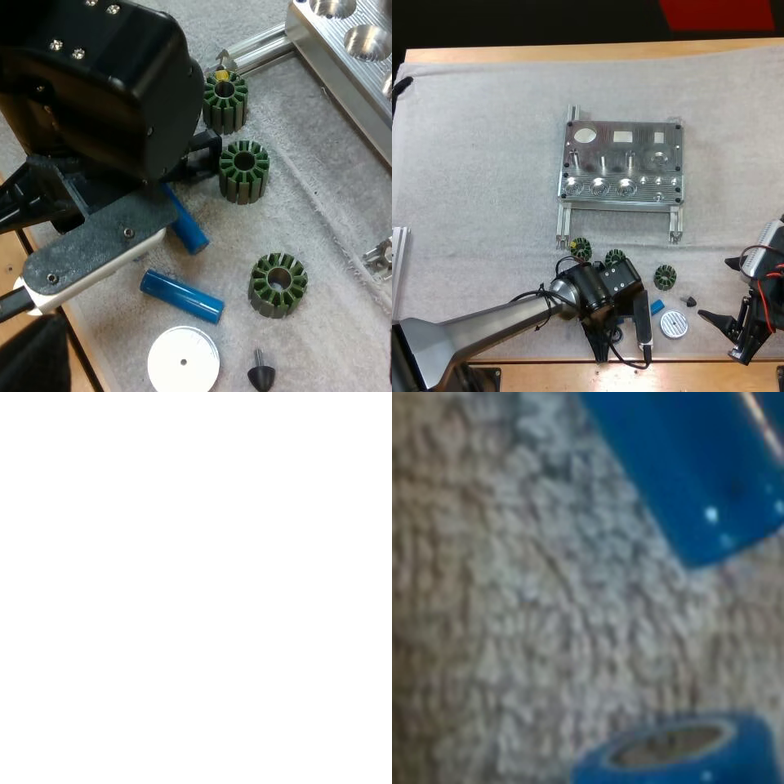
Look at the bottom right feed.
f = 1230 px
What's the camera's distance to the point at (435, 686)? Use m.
0.111 m
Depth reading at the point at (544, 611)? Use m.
0.110 m
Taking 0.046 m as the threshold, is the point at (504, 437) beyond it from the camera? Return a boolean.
true
